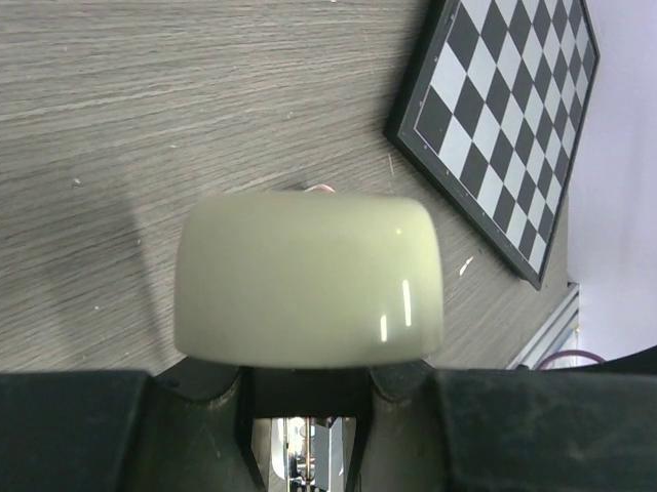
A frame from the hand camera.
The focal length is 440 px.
Q: Please identify which of pixel <553, 304> and pixel <342, 209> is nearest the camera.
A: pixel <342, 209>
Q: Please identify which of pixel <88, 214> and pixel <510, 226> is nearest the camera.
A: pixel <88, 214>
Q: Please identify which of pixel <565, 208> and pixel <575, 64> is nearest the camera.
A: pixel <575, 64>
Q: Tell me the distance between pixel <565, 208> and pixel <71, 216>.
A: roughly 23.9 inches
Q: how far away is pixel <71, 216> from the camera in this shot
A: roughly 6.8 inches
